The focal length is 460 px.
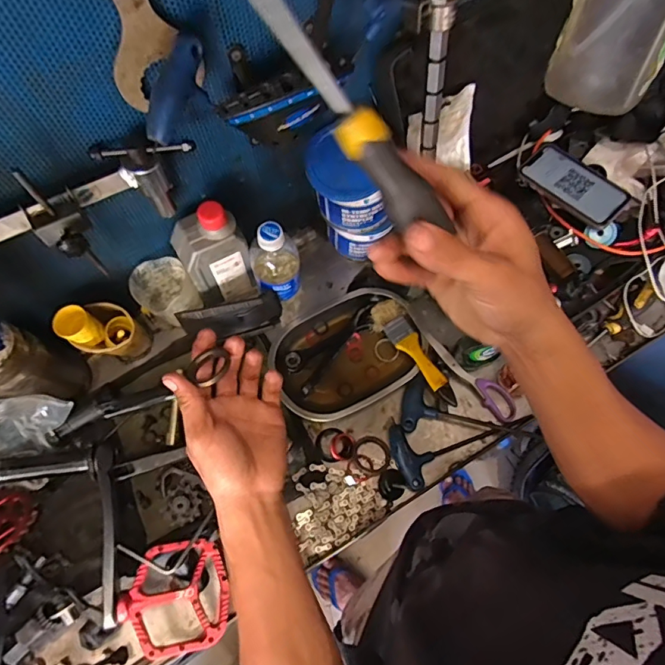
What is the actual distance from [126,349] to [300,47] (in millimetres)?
465

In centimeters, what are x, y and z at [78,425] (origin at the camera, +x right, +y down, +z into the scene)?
(-31.6, 11.8, 59.4)

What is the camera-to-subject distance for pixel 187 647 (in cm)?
50.5

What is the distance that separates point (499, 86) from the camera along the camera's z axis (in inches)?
24.79

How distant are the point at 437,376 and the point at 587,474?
254mm

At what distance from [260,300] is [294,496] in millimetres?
256

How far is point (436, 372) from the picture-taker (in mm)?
606

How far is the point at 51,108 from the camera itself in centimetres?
40.9

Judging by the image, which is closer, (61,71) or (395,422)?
(61,71)

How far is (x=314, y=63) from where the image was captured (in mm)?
244

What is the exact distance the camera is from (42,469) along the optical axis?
57.6cm

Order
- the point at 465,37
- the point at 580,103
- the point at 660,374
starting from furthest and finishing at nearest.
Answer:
1. the point at 660,374
2. the point at 465,37
3. the point at 580,103

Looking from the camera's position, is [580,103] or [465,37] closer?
[580,103]

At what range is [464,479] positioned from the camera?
137.7 cm

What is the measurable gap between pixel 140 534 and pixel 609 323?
2.278 feet

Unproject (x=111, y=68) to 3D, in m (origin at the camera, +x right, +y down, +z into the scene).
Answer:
(-0.182, -0.218, 0.400)

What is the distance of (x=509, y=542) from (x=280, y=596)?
8.60 inches

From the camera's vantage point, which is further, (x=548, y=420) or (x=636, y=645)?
(x=548, y=420)

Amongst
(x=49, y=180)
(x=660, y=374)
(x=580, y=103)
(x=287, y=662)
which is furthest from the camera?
(x=660, y=374)

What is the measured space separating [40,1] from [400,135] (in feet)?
1.210

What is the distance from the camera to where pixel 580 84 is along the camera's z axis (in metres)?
0.264

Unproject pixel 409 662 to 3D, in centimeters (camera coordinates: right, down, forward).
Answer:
(5.9, 25.1, 33.8)

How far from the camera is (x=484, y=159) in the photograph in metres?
0.734
